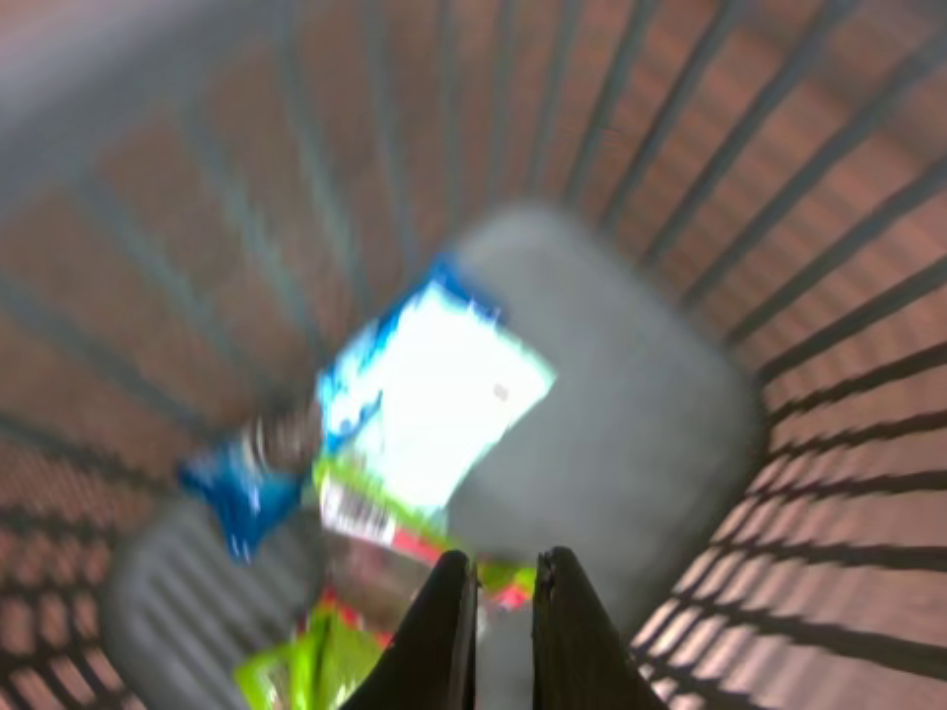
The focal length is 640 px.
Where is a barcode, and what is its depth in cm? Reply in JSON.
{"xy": [356, 515], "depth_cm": 31.8}
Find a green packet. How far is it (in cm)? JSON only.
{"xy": [306, 673], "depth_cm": 29.5}
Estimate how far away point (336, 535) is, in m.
0.312
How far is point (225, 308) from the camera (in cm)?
27.8
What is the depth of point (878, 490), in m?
0.253
